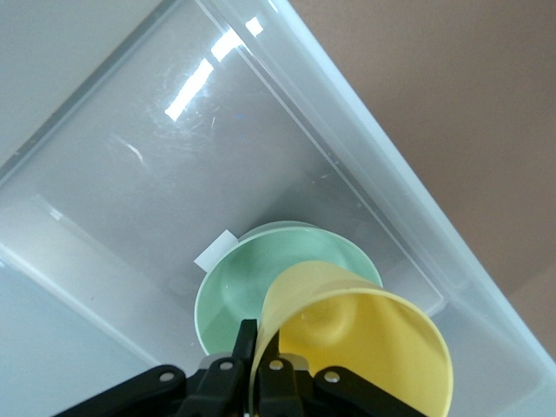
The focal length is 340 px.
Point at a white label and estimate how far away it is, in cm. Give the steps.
Pixel: (212, 253)
Opposite edges: (199, 267), (232, 235)
Size in pixels = sqrt((232 - 199)^2 + (267 - 235)^2) = 46 px
Physical size ≈ 3.6 cm
Depth = focal length * physical size / size in pixels = 340 * 3.6 / 46 = 26.6 cm
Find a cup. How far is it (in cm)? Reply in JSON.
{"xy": [365, 347], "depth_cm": 20.4}
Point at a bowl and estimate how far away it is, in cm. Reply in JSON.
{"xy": [230, 290], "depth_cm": 24.9}
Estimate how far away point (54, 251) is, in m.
0.238
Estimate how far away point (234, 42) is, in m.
0.203
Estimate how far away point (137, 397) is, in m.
0.099
